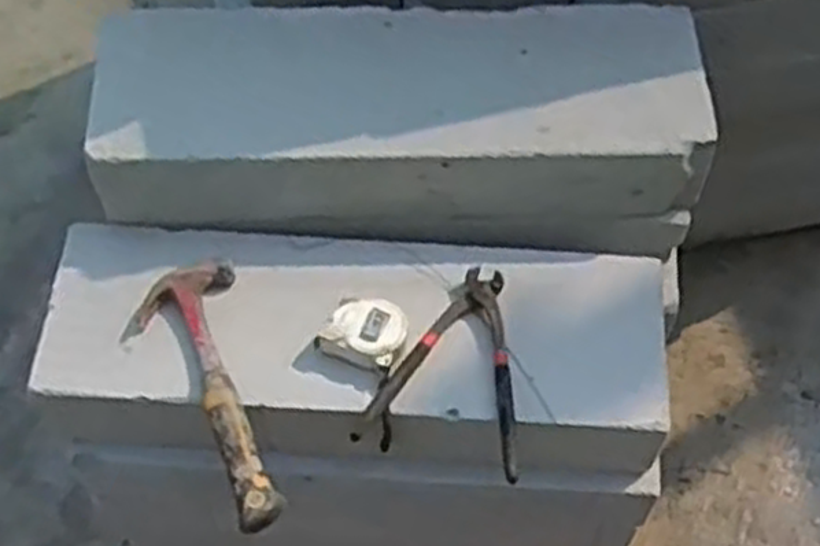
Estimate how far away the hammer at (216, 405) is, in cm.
96.0
